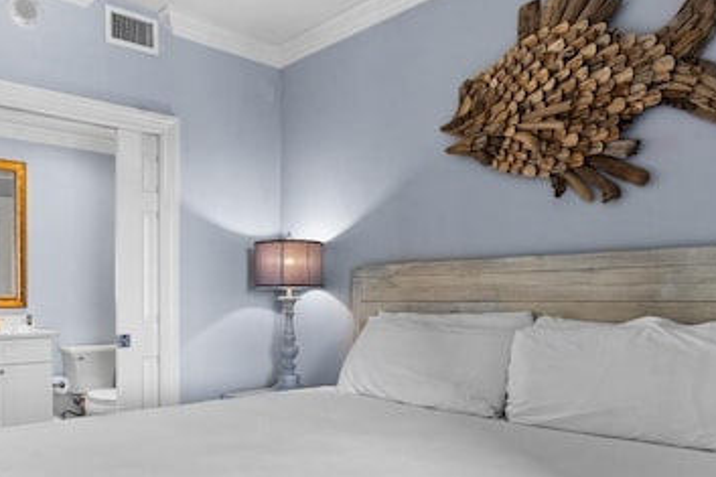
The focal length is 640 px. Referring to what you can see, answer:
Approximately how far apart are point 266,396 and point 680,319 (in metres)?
1.46

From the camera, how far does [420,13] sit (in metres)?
3.13

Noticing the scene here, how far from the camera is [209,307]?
342 cm

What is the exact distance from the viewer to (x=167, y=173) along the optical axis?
130 inches

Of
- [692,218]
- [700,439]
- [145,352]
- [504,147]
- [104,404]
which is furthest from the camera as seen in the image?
[104,404]

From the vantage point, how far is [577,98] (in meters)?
2.46

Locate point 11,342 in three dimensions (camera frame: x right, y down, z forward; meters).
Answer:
(-2.21, 0.65, 3.81)

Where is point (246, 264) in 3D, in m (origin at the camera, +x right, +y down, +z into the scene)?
(-0.65, 0.16, 3.62)

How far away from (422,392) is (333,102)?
179cm

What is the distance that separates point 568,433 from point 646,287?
2.03ft

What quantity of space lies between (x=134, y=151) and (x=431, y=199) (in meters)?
1.53

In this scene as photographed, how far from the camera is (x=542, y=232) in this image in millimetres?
2618

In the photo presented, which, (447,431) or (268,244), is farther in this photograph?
(268,244)

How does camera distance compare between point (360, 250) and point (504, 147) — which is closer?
point (504, 147)

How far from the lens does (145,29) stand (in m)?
3.24

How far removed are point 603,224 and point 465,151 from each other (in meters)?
0.66

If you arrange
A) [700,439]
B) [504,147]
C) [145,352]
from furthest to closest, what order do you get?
[145,352] > [504,147] > [700,439]

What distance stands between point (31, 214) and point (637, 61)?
13.6ft

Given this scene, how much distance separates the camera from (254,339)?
363 cm

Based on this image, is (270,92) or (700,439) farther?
(270,92)

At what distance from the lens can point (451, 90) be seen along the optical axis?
2.97 metres

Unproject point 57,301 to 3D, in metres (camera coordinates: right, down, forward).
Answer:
(-2.33, 0.48, 4.71)

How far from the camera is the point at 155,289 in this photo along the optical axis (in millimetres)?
3269
